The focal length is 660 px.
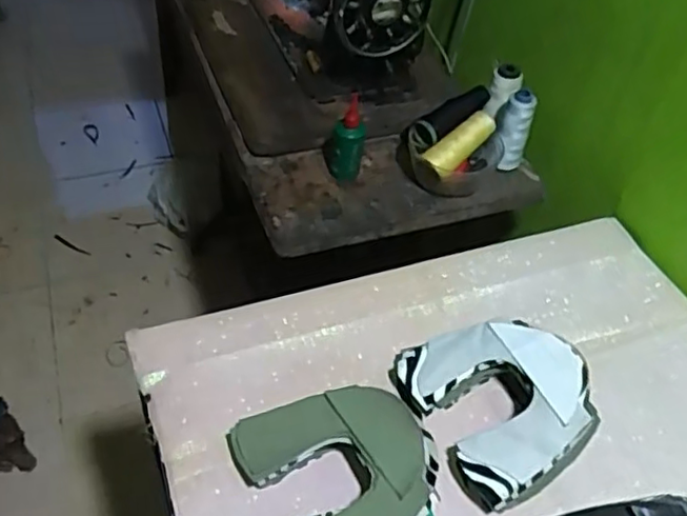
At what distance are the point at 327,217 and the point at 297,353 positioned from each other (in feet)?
0.723

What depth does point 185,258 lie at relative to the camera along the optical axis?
1.740 metres

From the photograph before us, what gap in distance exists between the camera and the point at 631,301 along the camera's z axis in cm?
77.6

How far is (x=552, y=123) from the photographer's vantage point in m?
0.977

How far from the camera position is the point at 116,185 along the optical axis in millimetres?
1963

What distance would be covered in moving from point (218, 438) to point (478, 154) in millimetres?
510

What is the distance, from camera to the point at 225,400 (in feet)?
2.158

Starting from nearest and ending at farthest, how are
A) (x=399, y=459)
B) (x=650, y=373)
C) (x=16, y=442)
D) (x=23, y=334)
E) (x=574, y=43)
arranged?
(x=399, y=459) → (x=650, y=373) → (x=574, y=43) → (x=16, y=442) → (x=23, y=334)

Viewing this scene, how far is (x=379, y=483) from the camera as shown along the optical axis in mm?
562

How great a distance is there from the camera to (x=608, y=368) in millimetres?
730

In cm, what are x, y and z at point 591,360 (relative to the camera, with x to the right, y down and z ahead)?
(26.3, 10.8, 73.6)

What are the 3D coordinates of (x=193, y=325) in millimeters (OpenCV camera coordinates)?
(-159, 71, 690)

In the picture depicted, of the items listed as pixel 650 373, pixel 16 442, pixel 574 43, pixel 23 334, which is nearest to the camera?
pixel 650 373

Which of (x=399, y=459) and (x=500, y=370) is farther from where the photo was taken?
(x=500, y=370)

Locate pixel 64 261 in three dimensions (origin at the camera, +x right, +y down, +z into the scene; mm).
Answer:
(-736, 10, 1699)

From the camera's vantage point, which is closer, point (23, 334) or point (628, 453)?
point (628, 453)

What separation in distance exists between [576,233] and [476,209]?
12.5cm

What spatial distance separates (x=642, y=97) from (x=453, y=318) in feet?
1.156

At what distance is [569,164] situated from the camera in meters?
0.946

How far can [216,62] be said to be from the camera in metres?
1.038

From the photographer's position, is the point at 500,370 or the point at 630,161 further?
the point at 630,161

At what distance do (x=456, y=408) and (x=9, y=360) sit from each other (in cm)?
121.1

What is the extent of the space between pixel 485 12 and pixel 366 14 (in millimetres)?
240
